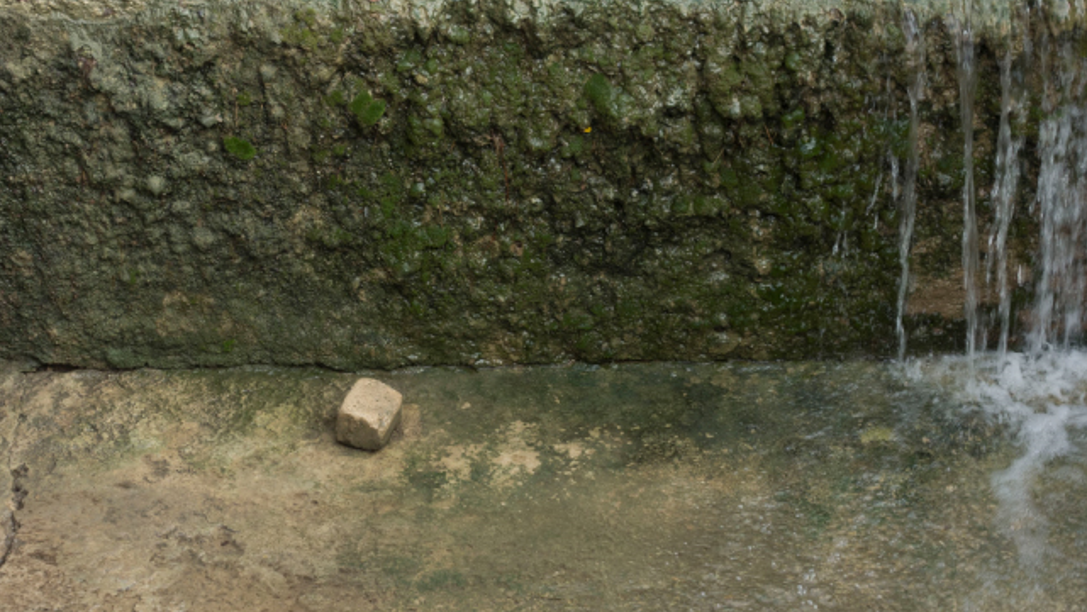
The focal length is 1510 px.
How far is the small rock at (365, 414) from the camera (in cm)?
363.1
